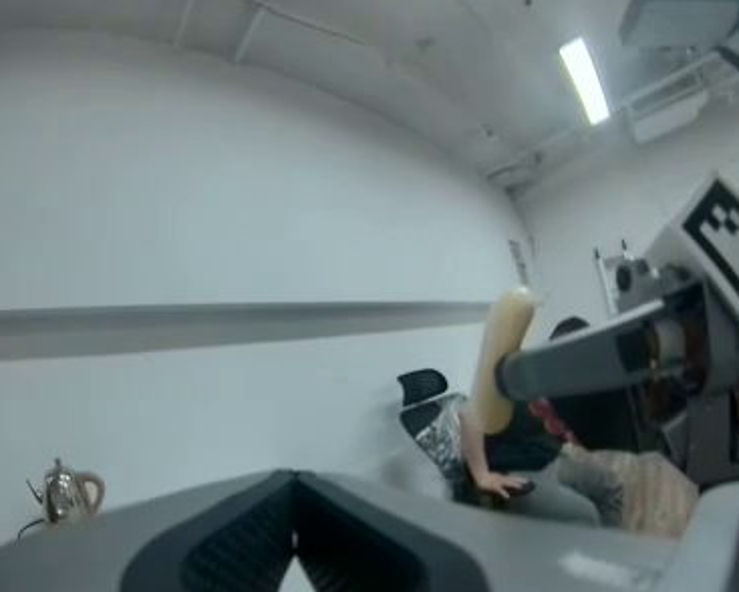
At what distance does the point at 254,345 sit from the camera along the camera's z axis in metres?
1.167

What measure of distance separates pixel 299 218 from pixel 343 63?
124.2 centimetres

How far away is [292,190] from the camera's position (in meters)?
1.405

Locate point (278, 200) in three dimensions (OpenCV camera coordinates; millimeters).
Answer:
(-392, -442, 1322)

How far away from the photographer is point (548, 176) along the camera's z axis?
12.361 feet

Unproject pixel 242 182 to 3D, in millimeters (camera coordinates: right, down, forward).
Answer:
(-525, -510, 1219)

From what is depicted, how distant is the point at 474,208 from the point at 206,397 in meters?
2.817

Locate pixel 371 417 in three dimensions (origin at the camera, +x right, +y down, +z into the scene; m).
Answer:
(0.028, 0.614, 1.498)

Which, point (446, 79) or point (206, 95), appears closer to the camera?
point (206, 95)

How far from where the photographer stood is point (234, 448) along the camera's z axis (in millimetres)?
987

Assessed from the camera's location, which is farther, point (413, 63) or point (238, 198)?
point (413, 63)

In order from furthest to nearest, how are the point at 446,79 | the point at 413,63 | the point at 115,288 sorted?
the point at 446,79, the point at 413,63, the point at 115,288

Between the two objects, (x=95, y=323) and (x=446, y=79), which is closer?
(x=95, y=323)

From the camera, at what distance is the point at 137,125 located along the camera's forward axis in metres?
0.945

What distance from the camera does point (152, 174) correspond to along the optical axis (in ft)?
3.073

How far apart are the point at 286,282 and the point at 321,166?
0.768 m

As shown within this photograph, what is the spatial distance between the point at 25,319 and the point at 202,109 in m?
1.189

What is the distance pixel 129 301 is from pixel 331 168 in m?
1.272

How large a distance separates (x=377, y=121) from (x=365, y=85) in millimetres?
296

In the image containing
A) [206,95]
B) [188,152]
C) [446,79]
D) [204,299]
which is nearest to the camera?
[204,299]

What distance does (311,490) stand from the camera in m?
0.085

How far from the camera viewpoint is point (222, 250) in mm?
1052

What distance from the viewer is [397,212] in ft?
6.452
